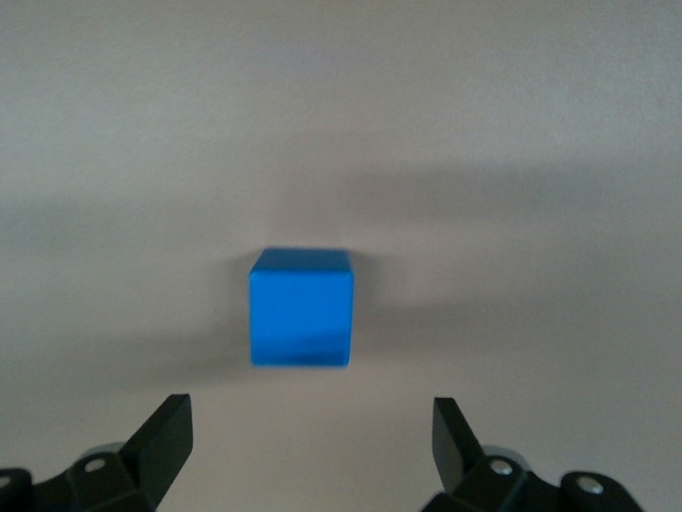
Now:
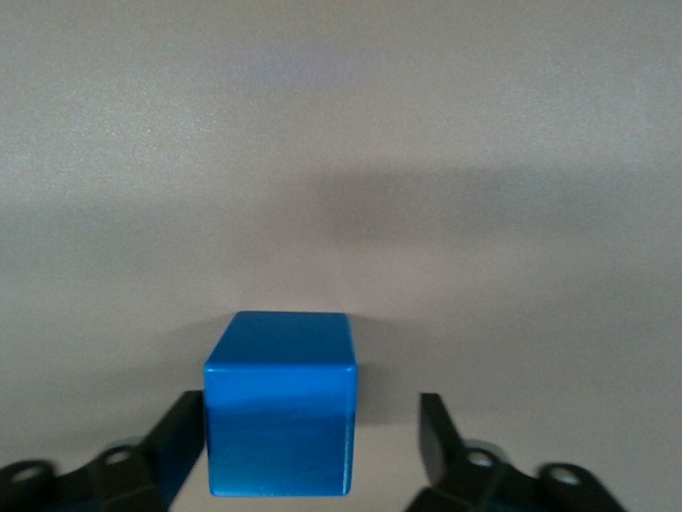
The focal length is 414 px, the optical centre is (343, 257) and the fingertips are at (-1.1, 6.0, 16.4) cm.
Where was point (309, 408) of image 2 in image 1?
[321, 302]
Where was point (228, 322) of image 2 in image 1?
[259, 254]
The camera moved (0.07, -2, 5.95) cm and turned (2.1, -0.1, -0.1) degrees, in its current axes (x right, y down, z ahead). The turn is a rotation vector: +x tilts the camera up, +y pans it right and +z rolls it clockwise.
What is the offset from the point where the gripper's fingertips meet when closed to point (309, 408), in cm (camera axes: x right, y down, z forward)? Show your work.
Match in image 1: (321, 302)
Lens distortion: small
With the camera's turn undone = (321, 302) rotated by (-2.1, 0.1, 0.1) degrees = (322, 317)
Parallax in y = 317 − 408 = -91 px
Pixels from centre = 317 − 257 = 60 px
Depth = (focal length × move down − pixels from centre × move ahead) / parallax = (414 × (-2) − 60 × 5.95) / (-91) = (-828 − 357) / (-91) = -1185 / (-91) = 13.0 cm
Right of the camera = (x − centre x) × depth / focal length = (309 − 343) × 13.0 / 414 = -1.1 cm
Down from the camera = (y − centre y) × depth / focal length = (408 − 257) × 13.0 / 414 = 4.7 cm
From the fingertips = (right, down, depth) − fingertips = (-1.1, 4.7, 13.0) − (-1.1, 6.0, 16.4) = (0.0, -1.3, -3.4) cm
Between the fingers? maybe
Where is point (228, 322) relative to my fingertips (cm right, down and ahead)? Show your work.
Match in image 1: (259, 254)
Lens distortion: small
With the camera's turn undone = (259, 254) rotated by (-2.1, 0.1, 0.1) degrees = (260, 269)
Parallax in y = 269 − 322 = -53 px
Pixels from centre = 269 − 257 = 12 px
Depth = (focal length × move down − pixels from centre × move ahead) / parallax = (414 × (-2) − 12 × 5.95) / (-53) = (-828 − 71.4) / (-53) = -899.4 / (-53) = 17.0 cm
Right of the camera = (x − centre x) × depth / focal length = (228 − 343) × 17.0 / 414 = -4.7 cm
Down from the camera = (y − centre y) × depth / focal length = (322 − 257) × 17.0 / 414 = 2.7 cm
From the fingertips = (right, down, depth) − fingertips = (-4.7, 2.7, 17.0) − (-1.1, 6.0, 16.4) = (-3.6, -3.3, 0.6) cm
Between the fingers? no
